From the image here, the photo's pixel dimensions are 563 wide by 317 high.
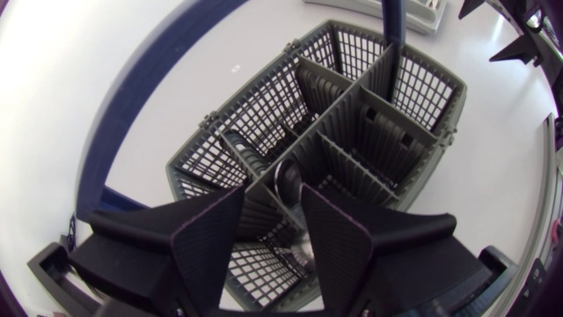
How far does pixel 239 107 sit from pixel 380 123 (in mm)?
117

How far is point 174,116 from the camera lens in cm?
38.1

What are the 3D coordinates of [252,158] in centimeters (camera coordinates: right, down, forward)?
(-1.6, 1.1, 15.9)

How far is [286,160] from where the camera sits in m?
0.122

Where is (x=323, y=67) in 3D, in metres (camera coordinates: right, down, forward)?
(0.042, -0.065, 0.156)

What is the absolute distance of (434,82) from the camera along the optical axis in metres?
0.218

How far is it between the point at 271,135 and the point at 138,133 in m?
0.395

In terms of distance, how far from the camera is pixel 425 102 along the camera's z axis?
0.697 feet

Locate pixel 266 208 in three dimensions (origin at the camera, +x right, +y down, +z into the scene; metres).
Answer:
(-0.005, 0.052, 0.155)

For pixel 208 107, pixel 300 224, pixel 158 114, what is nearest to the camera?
pixel 300 224

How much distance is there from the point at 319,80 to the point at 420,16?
1.150ft

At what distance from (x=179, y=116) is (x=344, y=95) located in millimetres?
343

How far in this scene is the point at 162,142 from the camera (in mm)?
362

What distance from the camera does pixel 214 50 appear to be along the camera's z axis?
443 mm

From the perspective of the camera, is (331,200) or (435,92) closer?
(331,200)

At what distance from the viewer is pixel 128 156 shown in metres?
0.397

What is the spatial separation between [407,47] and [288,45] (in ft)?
0.355

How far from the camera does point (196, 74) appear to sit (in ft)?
1.386

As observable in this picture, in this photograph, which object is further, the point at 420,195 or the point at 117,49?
the point at 117,49

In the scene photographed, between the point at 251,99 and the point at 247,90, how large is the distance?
1.1 centimetres

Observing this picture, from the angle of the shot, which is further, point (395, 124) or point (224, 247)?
point (395, 124)

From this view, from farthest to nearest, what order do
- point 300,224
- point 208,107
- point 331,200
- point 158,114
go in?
1. point 158,114
2. point 208,107
3. point 300,224
4. point 331,200

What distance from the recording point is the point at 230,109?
162mm
